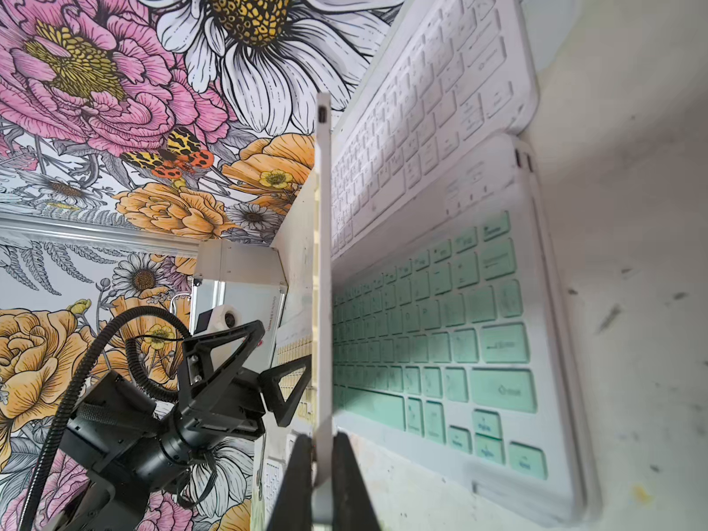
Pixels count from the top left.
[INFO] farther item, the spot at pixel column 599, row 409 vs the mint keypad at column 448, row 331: the mint keypad at column 448, row 331
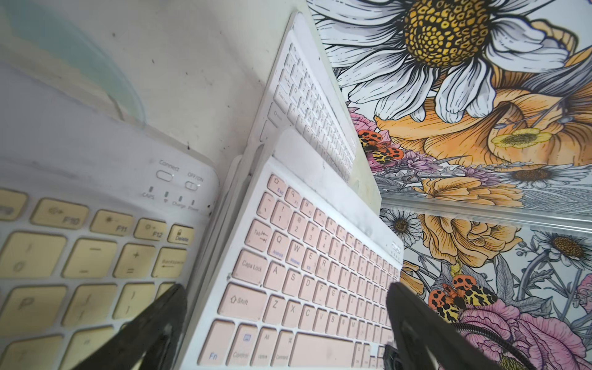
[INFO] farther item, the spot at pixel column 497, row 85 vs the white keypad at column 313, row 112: the spot at pixel column 497, row 85
